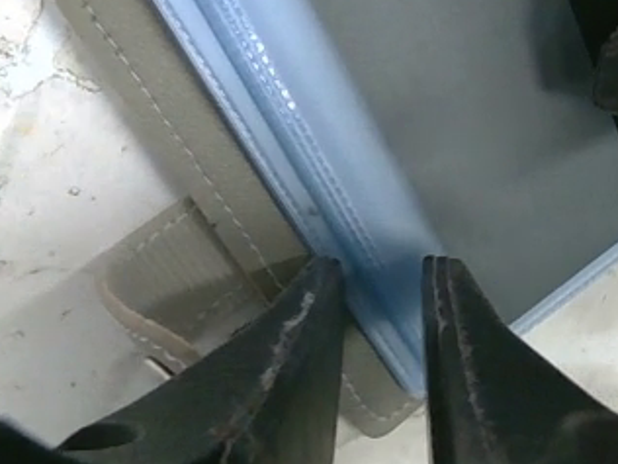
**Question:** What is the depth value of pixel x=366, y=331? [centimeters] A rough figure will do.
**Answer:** Roughly 15 centimeters.

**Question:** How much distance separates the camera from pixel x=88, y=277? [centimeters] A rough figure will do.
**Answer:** Roughly 15 centimeters.

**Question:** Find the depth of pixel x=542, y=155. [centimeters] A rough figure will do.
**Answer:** Roughly 15 centimeters.

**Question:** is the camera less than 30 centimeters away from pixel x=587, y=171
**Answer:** Yes.

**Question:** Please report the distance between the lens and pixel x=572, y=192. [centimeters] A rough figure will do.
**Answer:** Roughly 15 centimeters.

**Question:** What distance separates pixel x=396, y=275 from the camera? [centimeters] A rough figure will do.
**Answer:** Roughly 15 centimeters.

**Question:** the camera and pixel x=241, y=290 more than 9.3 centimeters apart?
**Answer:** Yes.

